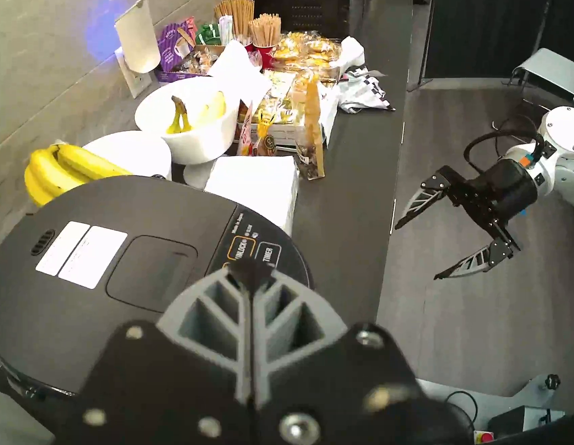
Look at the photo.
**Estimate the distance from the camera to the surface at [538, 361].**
1.26 m.

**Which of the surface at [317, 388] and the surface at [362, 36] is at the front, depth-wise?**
The surface at [317, 388].

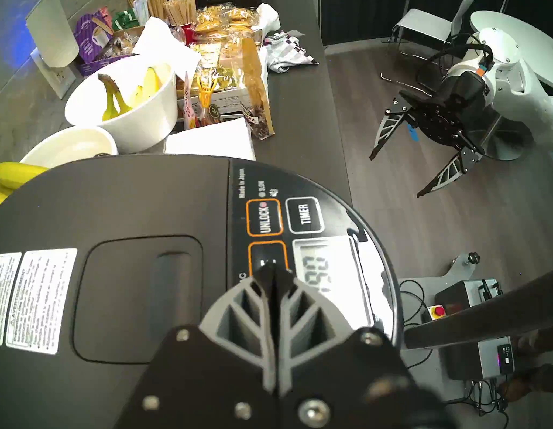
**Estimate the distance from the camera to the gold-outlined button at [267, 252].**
0.12 m.

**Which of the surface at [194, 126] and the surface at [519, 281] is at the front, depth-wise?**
The surface at [194, 126].

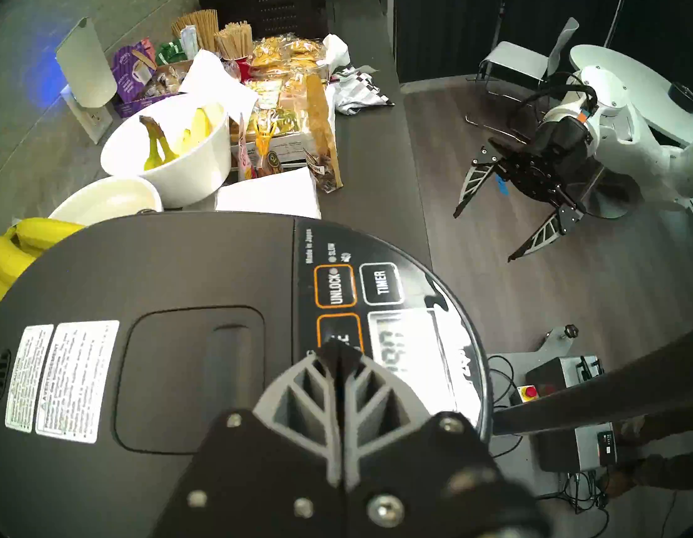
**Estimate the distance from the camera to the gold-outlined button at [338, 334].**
0.12 m.

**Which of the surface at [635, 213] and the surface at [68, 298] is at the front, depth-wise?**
The surface at [68, 298].

